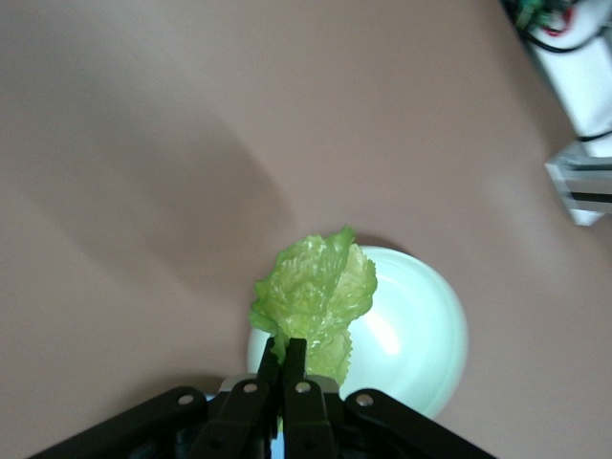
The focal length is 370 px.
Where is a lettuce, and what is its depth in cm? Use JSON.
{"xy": [319, 287], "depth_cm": 16.5}
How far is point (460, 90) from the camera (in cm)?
33.9
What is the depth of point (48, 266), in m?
0.298
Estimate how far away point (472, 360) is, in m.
0.386
